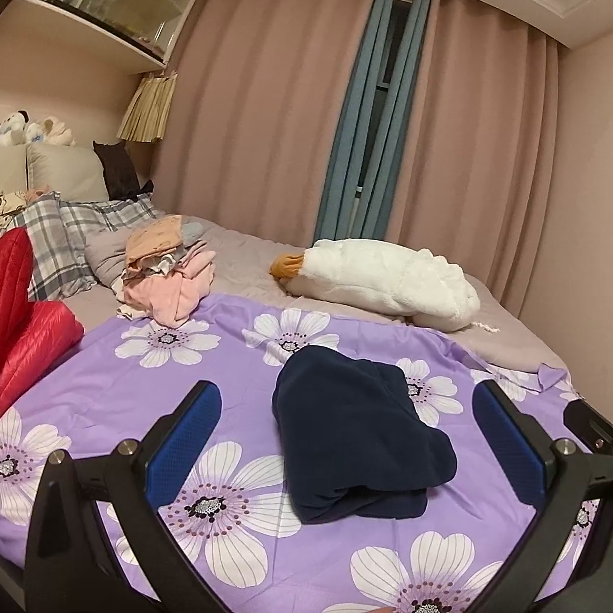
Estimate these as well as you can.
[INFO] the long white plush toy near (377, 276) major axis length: 567 millimeters
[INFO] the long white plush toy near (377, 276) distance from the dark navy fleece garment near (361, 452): 557 millimeters
